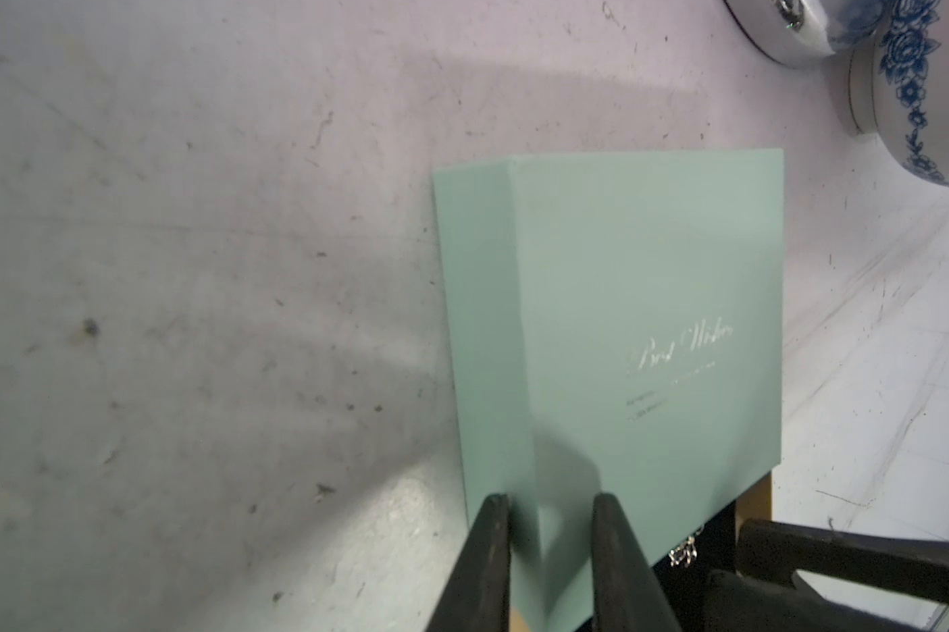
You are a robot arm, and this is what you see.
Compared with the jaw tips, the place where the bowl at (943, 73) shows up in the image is higher.
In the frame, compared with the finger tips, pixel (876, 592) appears lower.
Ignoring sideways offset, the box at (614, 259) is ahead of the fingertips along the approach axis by 18 millimeters.
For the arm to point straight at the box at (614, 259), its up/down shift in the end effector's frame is 46 millimeters up.
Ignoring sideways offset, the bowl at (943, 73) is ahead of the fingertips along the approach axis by 131 millimeters.
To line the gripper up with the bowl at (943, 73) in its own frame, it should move 169 millimeters to the right and 66 millimeters up.
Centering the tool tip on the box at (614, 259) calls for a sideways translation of 18 millimeters to the right.
